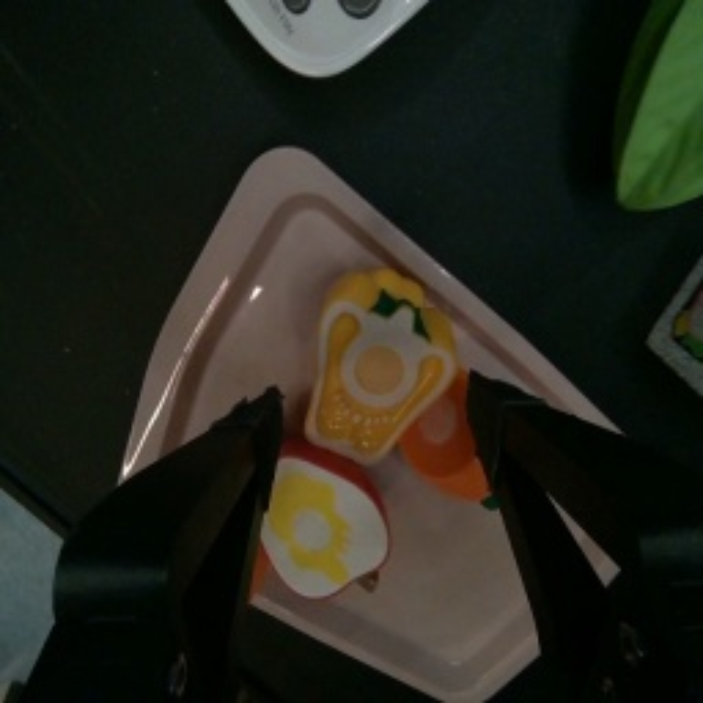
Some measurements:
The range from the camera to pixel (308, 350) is 0.215m.
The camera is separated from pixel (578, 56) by 0.173m.
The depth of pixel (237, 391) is 0.225m.
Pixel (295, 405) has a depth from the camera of 0.223m.
